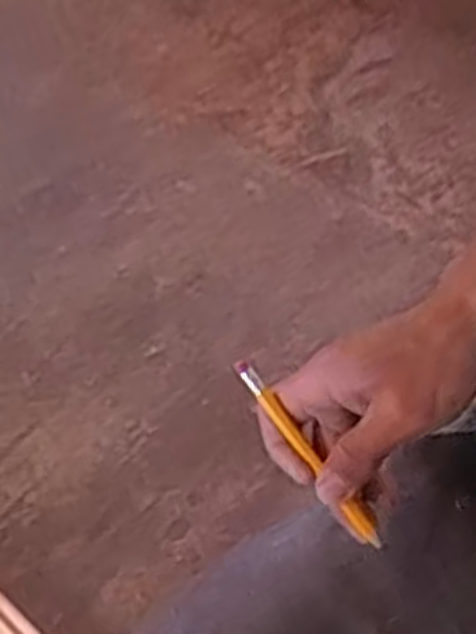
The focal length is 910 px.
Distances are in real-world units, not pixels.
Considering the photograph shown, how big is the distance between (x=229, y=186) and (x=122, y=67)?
0.727 ft

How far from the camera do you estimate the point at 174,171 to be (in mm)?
1053

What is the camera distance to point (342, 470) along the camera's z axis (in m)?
0.455

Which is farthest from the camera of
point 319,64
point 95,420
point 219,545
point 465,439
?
point 319,64

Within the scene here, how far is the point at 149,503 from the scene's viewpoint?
2.778 feet

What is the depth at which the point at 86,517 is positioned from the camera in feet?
2.785

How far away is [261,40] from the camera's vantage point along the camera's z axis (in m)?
1.148

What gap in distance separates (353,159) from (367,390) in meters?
0.633

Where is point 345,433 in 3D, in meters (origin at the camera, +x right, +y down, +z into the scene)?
(0.056, 0.061, 0.470)

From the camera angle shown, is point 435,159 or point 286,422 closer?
point 286,422

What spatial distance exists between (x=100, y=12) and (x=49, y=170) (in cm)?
25.2

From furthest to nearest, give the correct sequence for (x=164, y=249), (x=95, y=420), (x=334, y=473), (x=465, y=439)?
(x=164, y=249) > (x=95, y=420) > (x=465, y=439) > (x=334, y=473)

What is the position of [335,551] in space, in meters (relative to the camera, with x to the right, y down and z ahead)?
(0.060, 0.143, 0.540)

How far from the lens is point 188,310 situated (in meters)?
0.958

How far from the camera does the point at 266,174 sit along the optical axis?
104.7 centimetres

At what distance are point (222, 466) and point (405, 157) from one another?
0.417 m

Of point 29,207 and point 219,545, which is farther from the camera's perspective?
point 29,207

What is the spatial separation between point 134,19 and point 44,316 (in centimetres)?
41.9

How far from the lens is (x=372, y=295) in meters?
0.944

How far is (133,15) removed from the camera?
1184mm

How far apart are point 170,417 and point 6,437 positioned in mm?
162

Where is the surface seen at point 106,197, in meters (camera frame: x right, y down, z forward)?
(-0.144, -0.128, 1.045)

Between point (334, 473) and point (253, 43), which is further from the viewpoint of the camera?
point (253, 43)
